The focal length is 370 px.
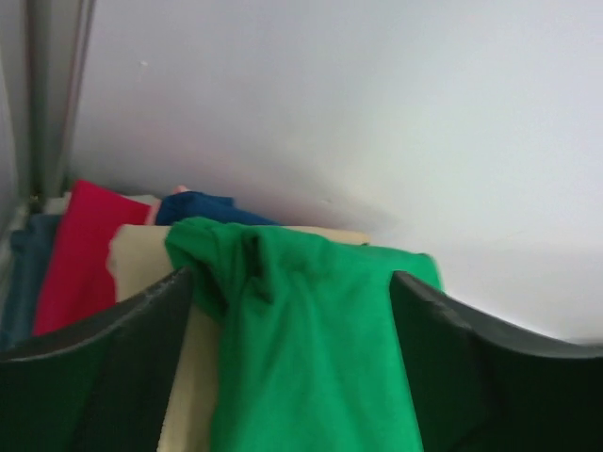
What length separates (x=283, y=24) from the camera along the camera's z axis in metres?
0.164

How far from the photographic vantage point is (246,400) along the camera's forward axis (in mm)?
143

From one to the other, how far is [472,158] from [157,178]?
237 millimetres

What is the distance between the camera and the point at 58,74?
193mm

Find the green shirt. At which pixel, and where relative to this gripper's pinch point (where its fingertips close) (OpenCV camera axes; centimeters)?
[311,348], offset (0.7, 3.5, 1.3)

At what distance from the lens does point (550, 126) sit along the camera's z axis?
0.674 ft

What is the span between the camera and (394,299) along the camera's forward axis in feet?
0.471

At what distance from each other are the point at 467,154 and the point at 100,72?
0.223m

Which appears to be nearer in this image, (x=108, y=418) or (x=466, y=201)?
(x=108, y=418)

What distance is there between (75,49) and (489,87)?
20.5 cm

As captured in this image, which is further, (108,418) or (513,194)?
(513,194)

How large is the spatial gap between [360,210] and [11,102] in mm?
246

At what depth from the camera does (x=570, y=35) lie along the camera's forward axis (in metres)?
0.155

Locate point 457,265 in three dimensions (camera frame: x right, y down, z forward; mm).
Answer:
(175, 42, 417)

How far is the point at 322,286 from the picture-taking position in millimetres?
181

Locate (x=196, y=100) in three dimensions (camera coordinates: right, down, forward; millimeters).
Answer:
(-62, -75, 215)

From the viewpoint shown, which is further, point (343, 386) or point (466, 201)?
point (466, 201)

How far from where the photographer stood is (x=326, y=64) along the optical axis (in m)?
0.183
